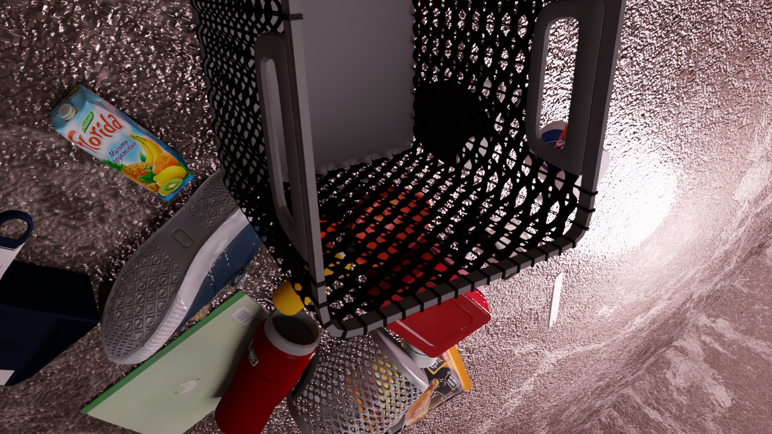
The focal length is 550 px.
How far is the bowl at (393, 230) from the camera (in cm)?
74.6
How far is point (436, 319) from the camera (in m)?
0.777
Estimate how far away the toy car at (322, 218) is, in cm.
67.4
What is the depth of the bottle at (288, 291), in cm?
71.4
